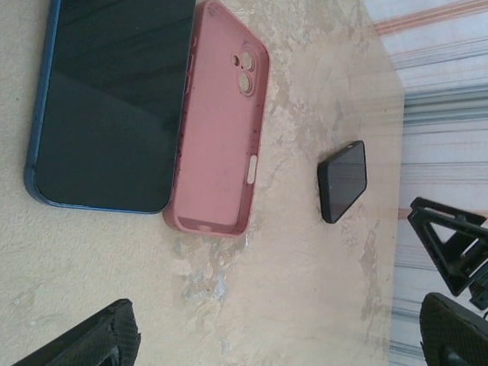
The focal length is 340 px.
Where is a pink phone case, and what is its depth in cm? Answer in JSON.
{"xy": [219, 118], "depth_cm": 23.7}
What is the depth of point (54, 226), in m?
0.147
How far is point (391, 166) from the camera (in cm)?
66.8
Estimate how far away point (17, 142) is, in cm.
13.4
